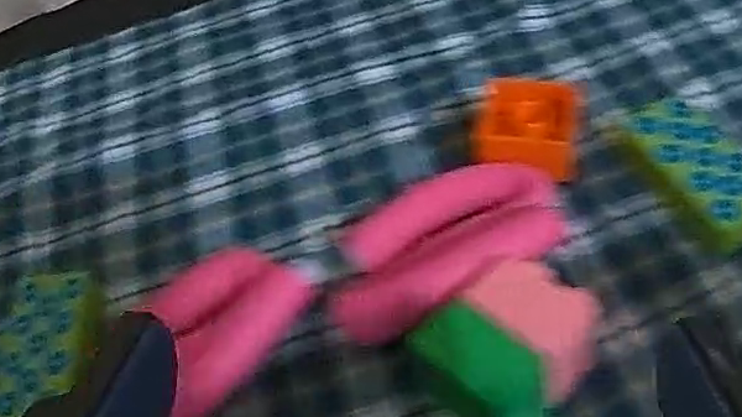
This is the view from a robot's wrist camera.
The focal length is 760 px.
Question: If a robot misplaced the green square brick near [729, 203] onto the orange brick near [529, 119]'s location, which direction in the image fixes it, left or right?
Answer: right

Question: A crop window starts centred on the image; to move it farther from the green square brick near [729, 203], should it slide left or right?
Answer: left

